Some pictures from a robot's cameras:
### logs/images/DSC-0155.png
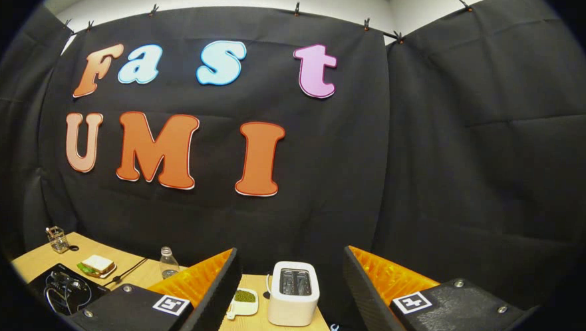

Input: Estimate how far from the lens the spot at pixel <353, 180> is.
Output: Approx. 82.4 centimeters.
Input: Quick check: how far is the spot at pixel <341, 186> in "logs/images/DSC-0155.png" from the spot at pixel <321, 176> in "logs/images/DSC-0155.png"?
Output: Approx. 9.0 centimeters.
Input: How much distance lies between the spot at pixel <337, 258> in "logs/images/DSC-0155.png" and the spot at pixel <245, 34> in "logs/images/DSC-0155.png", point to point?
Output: Approx. 109.0 centimeters.
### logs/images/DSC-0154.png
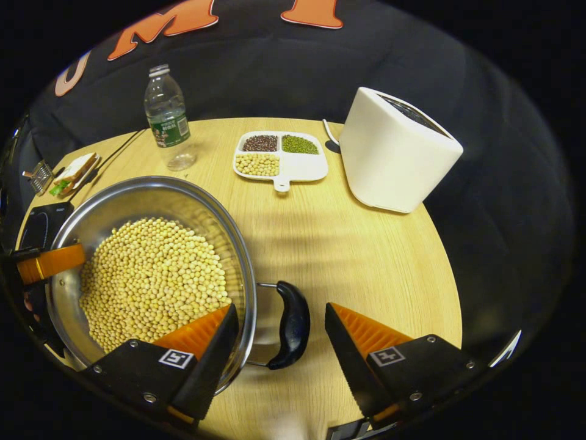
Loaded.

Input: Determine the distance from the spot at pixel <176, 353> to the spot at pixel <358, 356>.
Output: Approx. 8.6 centimeters.
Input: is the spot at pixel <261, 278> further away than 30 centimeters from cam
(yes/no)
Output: No.
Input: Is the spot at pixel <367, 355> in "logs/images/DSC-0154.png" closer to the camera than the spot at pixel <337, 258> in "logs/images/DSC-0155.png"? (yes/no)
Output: Yes.
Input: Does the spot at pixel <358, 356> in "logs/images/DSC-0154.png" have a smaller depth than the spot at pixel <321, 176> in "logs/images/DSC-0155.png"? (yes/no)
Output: Yes.
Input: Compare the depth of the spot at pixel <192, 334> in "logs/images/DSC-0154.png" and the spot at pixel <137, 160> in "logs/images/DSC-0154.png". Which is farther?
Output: The spot at pixel <137, 160> in "logs/images/DSC-0154.png".
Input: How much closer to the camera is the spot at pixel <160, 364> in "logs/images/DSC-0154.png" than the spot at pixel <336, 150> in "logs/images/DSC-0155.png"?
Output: 76.3 centimeters.
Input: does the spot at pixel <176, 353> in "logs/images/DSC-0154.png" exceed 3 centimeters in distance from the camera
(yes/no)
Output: Yes.
